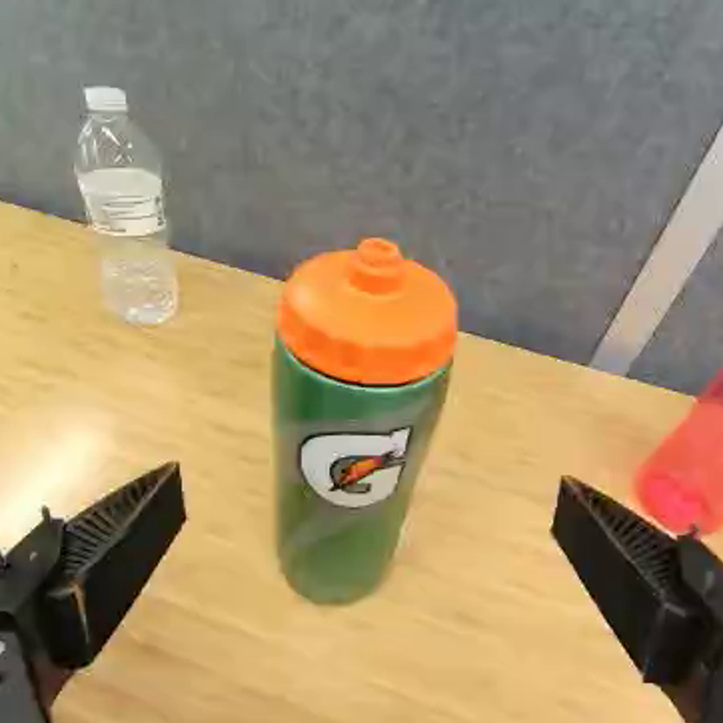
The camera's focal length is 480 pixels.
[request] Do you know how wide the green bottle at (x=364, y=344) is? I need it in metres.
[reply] 0.065 metres
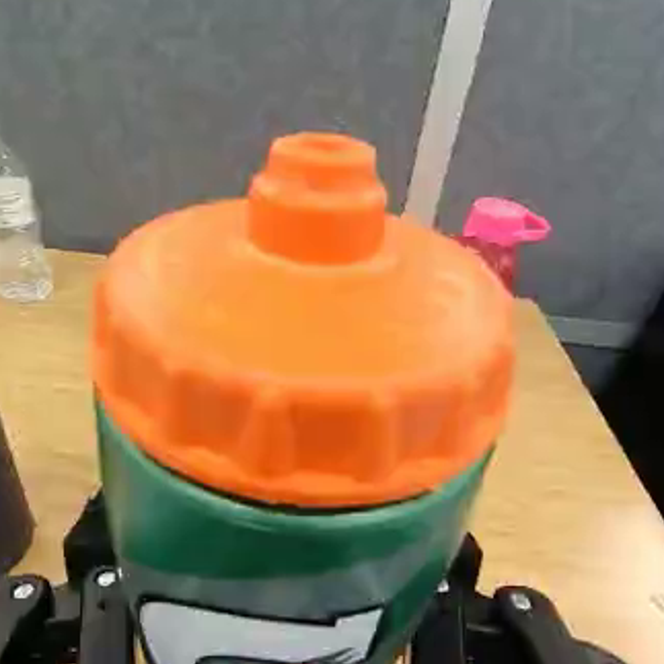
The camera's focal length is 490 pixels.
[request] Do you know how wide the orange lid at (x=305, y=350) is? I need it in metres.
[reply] 0.055 metres
